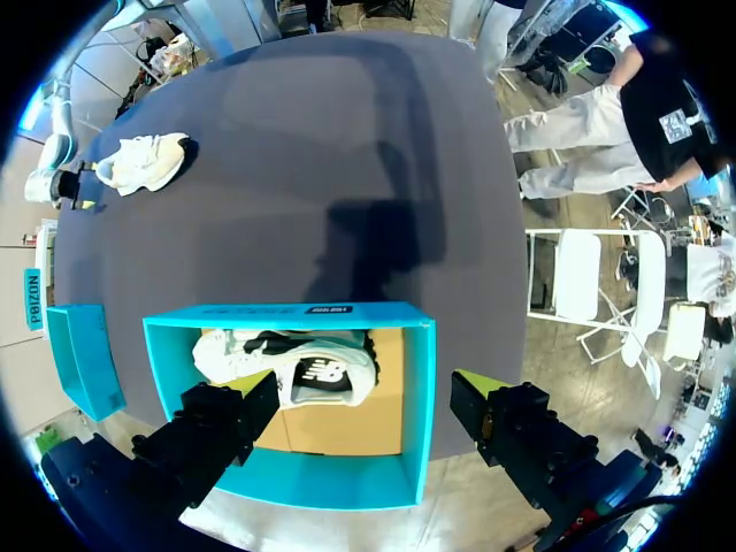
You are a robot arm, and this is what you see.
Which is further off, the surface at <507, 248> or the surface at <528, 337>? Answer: The surface at <528, 337>.
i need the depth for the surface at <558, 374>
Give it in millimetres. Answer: About 1209 millimeters.
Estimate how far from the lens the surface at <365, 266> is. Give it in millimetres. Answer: About 368 millimeters.
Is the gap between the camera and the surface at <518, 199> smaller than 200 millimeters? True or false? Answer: False.
